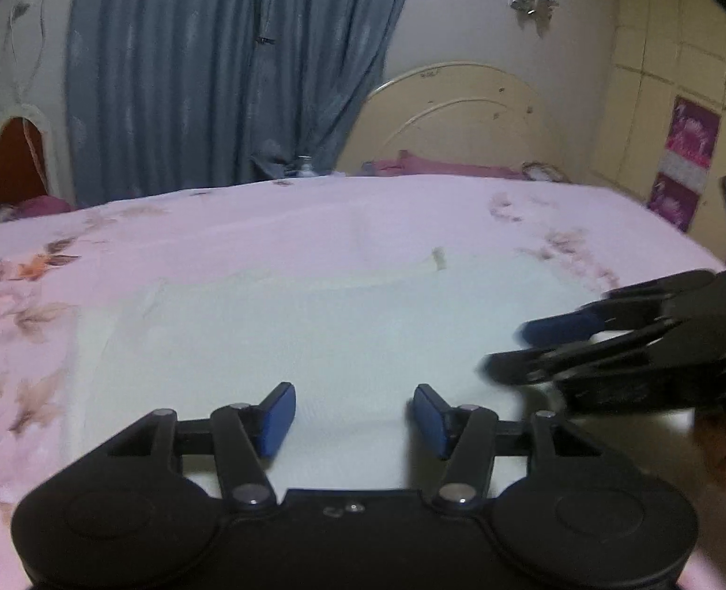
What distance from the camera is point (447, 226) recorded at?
37.7 centimetres

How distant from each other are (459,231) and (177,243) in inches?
11.23

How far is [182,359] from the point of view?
170 millimetres

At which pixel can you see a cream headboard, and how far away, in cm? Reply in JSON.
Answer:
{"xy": [458, 118], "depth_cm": 159.3}

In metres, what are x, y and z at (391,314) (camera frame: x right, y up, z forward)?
(0.019, -0.013, 0.229)

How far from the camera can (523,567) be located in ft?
0.13

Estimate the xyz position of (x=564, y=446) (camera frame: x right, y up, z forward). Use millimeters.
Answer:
(56, -41, 77)

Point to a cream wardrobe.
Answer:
(665, 99)

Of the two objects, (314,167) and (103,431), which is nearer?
(103,431)

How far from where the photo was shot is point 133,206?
321mm

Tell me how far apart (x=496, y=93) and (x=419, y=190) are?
162.1cm

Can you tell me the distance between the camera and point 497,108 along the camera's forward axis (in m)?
1.63

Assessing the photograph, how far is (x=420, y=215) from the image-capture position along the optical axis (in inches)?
15.22

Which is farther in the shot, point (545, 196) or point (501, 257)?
point (545, 196)

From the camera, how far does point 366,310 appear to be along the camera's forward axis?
0.755 feet

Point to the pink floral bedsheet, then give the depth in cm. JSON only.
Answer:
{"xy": [129, 227], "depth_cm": 27.9}

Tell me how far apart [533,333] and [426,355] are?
0.08 metres

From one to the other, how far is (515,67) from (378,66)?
0.87m

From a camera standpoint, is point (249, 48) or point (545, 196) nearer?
point (545, 196)

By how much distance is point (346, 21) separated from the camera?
44.69 inches

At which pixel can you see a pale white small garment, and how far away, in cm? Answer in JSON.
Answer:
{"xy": [327, 330], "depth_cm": 20.9}
